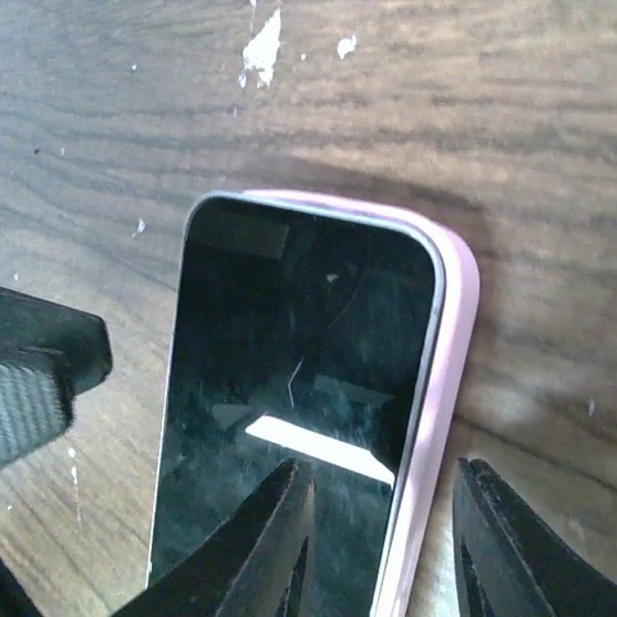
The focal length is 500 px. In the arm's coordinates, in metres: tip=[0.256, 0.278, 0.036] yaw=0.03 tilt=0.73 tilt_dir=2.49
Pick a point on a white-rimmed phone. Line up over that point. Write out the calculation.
White-rimmed phone: at (324, 318)
Where the gripper would land: (408, 476)
Gap right in the image ≈ -0.019 m
Gap up in the image ≈ 0.032 m
Image right, in the arm's axes = (cos(yaw), sin(yaw)) = (cos(0.03), sin(0.03)) = (1.000, 0.030)
Image up, in the arm's axes = (-sin(yaw), cos(yaw)) = (-0.030, 1.000)
Move = gap right × image right + gap up × image up = -0.019 × (1.000, 0.030) + 0.032 × (-0.030, 1.000) = (-0.020, 0.031) m
New position = tip + move = (0.256, 0.278) + (-0.020, 0.031) = (0.236, 0.309) m
Distance to move = √((-0.020)² + 0.031²) = 0.037 m
Lined up before the move (within 0.02 m)? 0.037 ≥ 0.02, so no
